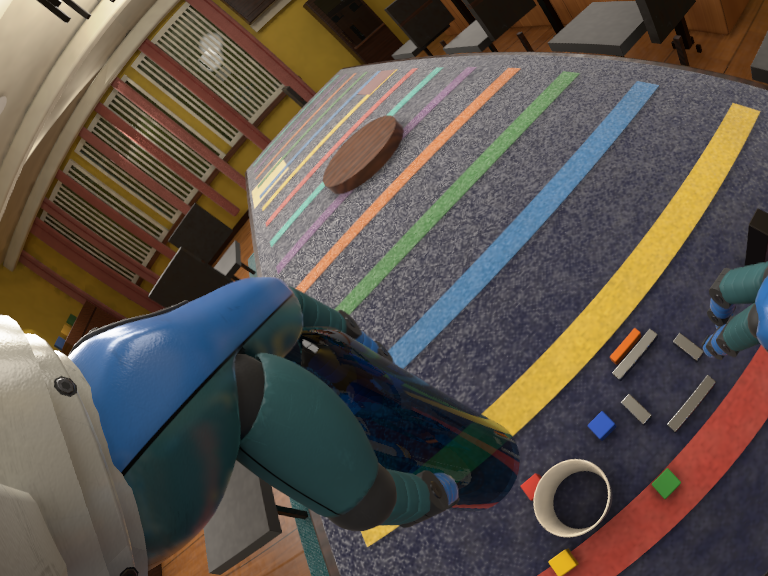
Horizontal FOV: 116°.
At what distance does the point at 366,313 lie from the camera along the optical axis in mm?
960

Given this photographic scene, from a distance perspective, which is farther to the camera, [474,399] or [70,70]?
[70,70]

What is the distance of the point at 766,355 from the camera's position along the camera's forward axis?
0.32 m

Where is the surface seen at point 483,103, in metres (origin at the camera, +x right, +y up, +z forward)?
(0.329, 0.610, 1.127)

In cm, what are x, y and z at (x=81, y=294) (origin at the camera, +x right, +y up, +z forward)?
(-465.7, -10.0, 456.0)

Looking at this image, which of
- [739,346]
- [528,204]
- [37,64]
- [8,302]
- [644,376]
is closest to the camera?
[739,346]

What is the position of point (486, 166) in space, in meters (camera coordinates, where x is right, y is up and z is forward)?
(0.270, 0.320, 0.942)

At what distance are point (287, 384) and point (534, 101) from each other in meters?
1.13

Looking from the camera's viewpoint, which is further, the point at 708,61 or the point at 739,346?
the point at 708,61

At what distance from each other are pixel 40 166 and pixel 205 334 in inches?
225.37

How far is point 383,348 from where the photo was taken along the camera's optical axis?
0.19 meters

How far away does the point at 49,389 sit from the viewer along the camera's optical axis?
1.51 inches

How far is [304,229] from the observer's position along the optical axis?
153.5 cm

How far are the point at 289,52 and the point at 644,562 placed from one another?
5.63 metres

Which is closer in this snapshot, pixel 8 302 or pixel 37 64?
pixel 37 64

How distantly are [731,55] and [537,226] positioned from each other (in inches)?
84.06

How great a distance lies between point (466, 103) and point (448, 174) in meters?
0.38

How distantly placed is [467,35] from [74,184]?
5.10 metres

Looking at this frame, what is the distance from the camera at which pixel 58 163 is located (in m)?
3.45

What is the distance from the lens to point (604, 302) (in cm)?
54.8

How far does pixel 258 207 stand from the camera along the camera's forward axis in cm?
226.7

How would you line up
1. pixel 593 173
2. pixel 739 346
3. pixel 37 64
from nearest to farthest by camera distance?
pixel 739 346, pixel 593 173, pixel 37 64

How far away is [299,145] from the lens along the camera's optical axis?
2.45 m
